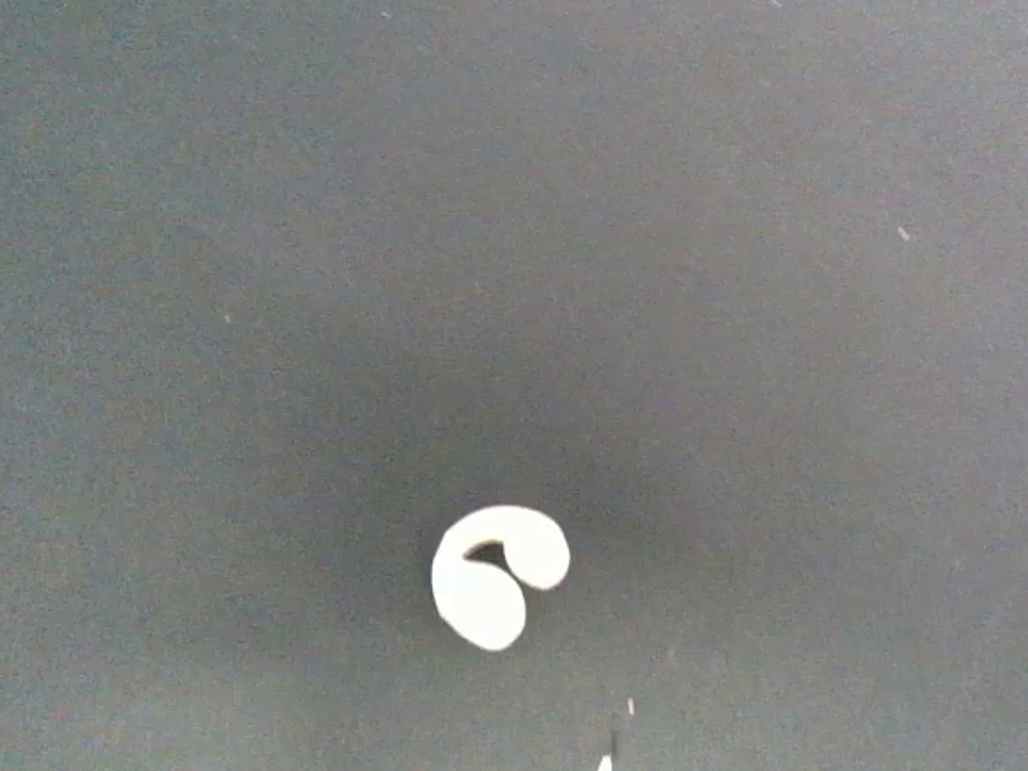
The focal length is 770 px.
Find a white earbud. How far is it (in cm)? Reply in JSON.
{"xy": [479, 598], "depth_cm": 15.8}
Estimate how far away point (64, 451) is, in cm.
14.4
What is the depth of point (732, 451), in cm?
18.3
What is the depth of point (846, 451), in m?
0.192
